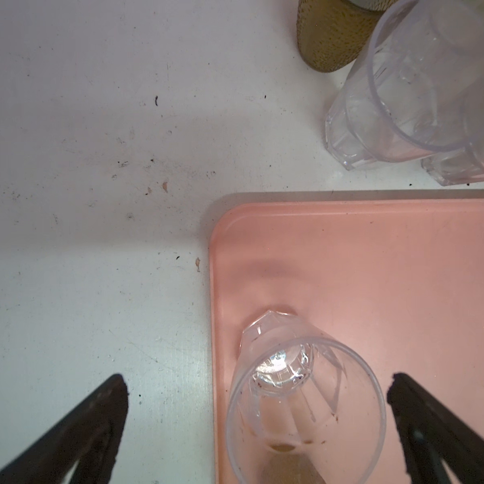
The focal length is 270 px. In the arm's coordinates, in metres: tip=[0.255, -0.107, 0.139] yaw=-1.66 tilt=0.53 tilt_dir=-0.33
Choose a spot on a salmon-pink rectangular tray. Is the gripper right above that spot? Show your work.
Salmon-pink rectangular tray: pixel (456, 303)
Where the gripper would land: (233, 313)
Gap right in the image ≈ 0.202 m
Gap up in the image ≈ 0.001 m
Image right, in the arm's axes = (cos(yaw), sin(yaw)) = (cos(-1.66), sin(-1.66)) = (-0.089, -0.996)
Image up, in the arm's axes = (-sin(yaw), cos(yaw)) = (0.996, -0.089)
Move = gap right × image right + gap up × image up = 0.202 × (-0.089, -0.996) + 0.001 × (0.996, -0.089) = (-0.017, -0.201) m
New position = tip + move = (0.255, -0.107) + (-0.017, -0.201) = (0.238, -0.308) m
Length of the move = √((-0.017)² + (-0.201)²) = 0.202 m
Lined up (within 0.02 m)? 0.202 ≥ 0.02, so no
